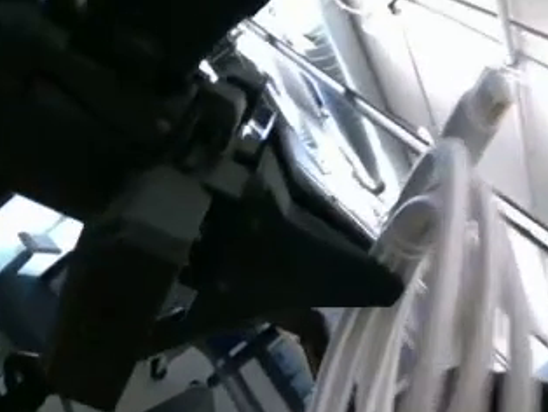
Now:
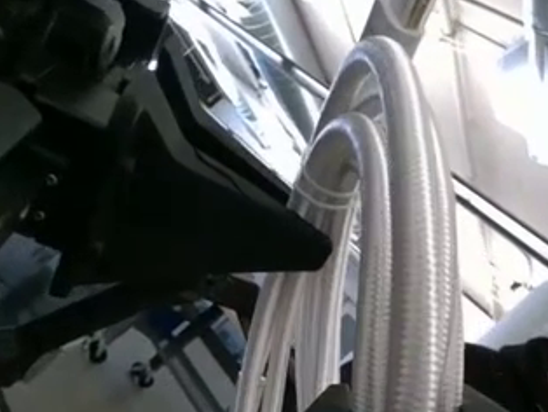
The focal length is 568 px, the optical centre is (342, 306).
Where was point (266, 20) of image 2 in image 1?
[330, 52]
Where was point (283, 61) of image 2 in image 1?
[346, 92]
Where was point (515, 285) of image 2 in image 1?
out of view
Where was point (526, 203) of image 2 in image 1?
out of view
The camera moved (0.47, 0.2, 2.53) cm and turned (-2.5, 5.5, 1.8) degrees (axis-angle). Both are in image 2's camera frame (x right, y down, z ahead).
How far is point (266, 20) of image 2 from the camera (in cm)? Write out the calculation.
Same point in image 1: (330, 52)
Lens distortion: small
Without the rotation = (330, 52) rotated by (2.5, -5.5, -1.8) degrees = (266, 21)
Parallax in y = 21 - 20 = 1 px, too small to triangulate
Depth by eye ≈ 443.7 cm
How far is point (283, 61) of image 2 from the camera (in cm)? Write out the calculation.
Same point in image 1: (346, 92)
Lens distortion: small
Without the rotation = (346, 92) rotated by (2.5, -5.5, -1.8) degrees = (284, 63)
Parallax in y = 63 - 61 = 2 px, too small to triangulate
Depth by eye ≈ 435.6 cm
